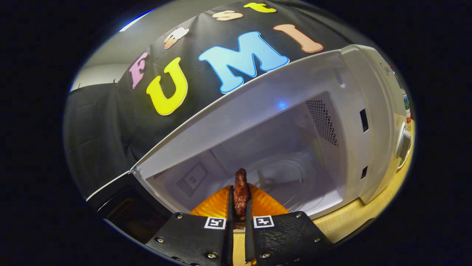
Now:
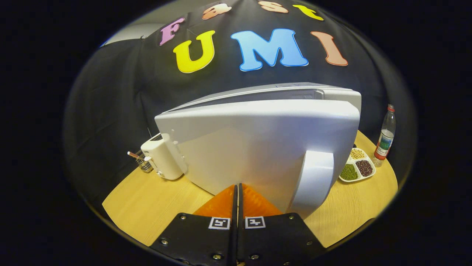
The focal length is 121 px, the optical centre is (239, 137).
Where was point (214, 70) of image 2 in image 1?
[194, 104]
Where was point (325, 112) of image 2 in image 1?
moved
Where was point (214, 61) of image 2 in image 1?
[190, 93]
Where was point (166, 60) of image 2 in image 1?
[143, 105]
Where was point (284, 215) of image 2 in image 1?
on the gripper
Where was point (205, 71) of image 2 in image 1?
[185, 108]
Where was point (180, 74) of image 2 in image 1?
[161, 118]
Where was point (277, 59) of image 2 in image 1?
[256, 66]
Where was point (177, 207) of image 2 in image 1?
out of view
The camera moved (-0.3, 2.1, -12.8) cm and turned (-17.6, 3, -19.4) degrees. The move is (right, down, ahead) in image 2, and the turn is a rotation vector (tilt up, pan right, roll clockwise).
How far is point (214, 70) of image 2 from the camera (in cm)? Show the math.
Match in image 1: (194, 104)
Lens distortion: too large to triangulate
Depth ~ 53.7 cm
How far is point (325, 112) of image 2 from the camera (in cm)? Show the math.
Match in image 1: it moved, so can't triangulate
Depth ~ 6.6 cm
